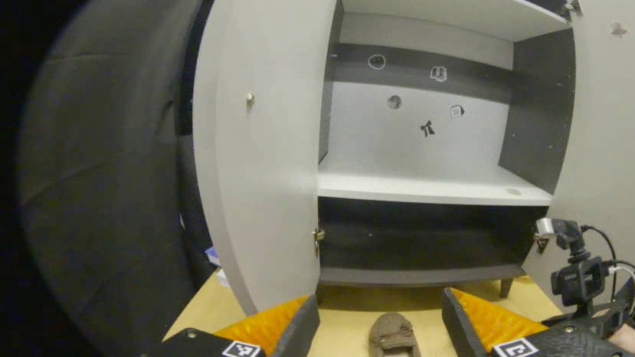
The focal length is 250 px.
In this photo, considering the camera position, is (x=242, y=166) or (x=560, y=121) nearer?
(x=242, y=166)

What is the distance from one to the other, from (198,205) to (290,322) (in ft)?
3.662

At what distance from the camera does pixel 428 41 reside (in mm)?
499

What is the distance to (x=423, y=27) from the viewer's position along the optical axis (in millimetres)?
486

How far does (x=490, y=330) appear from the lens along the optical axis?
0.230ft

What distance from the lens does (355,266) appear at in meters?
0.464

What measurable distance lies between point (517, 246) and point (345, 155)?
0.526 m

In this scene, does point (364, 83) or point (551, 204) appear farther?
point (364, 83)

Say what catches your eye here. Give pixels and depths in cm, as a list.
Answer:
- open cabinet (420, 187): 40.3 cm

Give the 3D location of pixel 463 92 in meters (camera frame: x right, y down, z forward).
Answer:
(0.373, -0.264, 0.525)

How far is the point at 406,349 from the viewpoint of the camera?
12.74 inches

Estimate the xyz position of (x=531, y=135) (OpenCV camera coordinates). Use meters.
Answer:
(0.516, -0.121, 0.422)

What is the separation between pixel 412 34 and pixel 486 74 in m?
0.241

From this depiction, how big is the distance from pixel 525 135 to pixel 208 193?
67.7cm

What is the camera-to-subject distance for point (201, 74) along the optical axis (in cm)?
10.4

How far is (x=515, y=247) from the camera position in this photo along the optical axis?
42.3 centimetres

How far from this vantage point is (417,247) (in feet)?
1.686

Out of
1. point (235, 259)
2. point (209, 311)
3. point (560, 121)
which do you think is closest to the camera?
point (235, 259)
